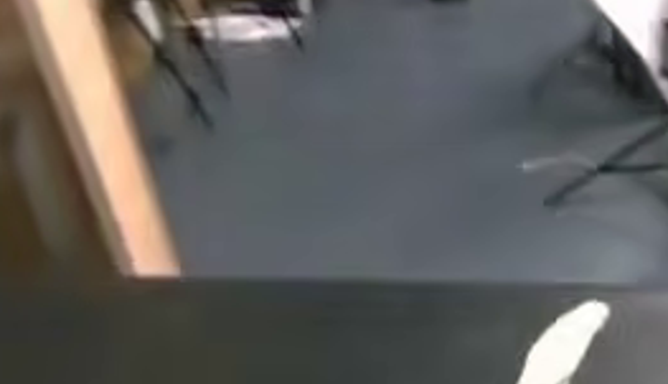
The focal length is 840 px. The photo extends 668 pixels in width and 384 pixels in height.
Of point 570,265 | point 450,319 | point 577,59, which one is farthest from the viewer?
point 577,59

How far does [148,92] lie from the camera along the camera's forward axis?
3943mm

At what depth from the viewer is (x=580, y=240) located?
2.065 metres

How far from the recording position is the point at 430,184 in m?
2.538

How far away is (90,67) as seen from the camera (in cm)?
114.7

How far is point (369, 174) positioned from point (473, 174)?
0.342m

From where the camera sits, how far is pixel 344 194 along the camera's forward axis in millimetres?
2586

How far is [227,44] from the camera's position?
15.099 feet

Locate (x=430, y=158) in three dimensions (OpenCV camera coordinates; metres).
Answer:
(0.322, -0.107, 2.735)

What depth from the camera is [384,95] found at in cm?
345.6

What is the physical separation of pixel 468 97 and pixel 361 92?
0.471 meters

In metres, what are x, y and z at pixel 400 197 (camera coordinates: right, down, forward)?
(0.203, 0.016, 2.497)

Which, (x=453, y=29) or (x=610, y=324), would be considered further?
(x=453, y=29)

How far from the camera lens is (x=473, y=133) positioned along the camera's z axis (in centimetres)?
289.9

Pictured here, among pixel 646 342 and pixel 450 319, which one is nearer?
pixel 646 342

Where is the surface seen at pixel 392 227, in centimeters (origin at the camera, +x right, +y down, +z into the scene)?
(16.8, 9.9, 232.1)

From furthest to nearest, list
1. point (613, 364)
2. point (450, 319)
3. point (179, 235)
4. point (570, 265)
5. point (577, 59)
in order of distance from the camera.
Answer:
1. point (577, 59)
2. point (179, 235)
3. point (570, 265)
4. point (450, 319)
5. point (613, 364)

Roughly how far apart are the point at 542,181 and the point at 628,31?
2.504 feet

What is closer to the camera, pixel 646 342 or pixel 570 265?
pixel 646 342

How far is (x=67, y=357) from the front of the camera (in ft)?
1.321

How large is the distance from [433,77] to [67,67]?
269.6 cm

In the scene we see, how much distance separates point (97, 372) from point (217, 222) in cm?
218.6

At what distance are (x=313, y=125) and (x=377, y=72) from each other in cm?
65.5
